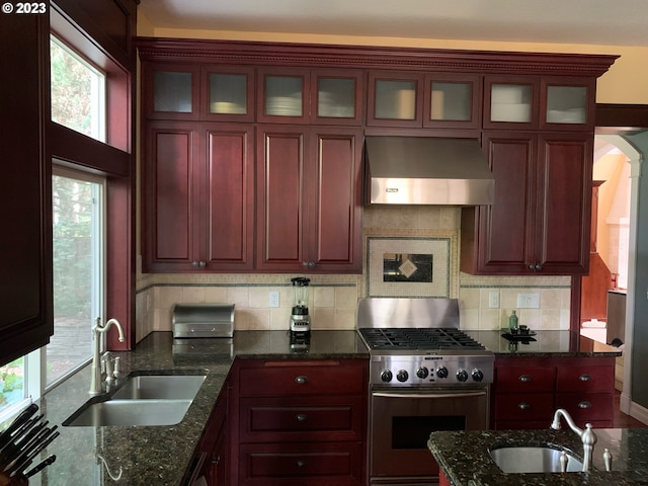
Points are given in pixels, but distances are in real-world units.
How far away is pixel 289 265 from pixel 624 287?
19.9 feet

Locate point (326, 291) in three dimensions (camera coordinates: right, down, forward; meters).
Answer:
(0.02, 0.33, 3.33)

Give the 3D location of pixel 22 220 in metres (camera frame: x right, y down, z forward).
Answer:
(-0.85, -0.06, 1.36)

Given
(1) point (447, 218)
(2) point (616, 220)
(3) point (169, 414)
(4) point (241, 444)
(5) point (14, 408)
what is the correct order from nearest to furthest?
(5) point (14, 408)
(3) point (169, 414)
(4) point (241, 444)
(1) point (447, 218)
(2) point (616, 220)

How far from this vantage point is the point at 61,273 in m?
2.20

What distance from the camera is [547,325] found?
3.45m

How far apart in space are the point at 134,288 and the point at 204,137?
0.99 m

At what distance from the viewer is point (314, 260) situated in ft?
9.84

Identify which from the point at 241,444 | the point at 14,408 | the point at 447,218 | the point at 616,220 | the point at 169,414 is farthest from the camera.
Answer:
the point at 616,220

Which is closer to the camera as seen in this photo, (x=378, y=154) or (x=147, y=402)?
(x=147, y=402)

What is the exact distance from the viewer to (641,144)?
12.9 feet

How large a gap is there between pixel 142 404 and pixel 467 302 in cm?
224

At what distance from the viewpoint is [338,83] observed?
297 centimetres

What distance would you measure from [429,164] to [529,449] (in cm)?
173

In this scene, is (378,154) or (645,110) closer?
(378,154)

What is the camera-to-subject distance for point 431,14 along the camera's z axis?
2875 mm

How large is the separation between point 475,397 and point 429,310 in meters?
0.74

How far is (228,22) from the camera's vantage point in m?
3.05

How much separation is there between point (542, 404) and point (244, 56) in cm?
275

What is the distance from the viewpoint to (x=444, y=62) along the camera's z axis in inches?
117

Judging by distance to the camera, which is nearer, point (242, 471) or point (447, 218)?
point (242, 471)

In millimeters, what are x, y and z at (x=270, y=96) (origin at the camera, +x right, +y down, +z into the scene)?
(-327, -899, 2947)

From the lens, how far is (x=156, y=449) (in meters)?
1.56
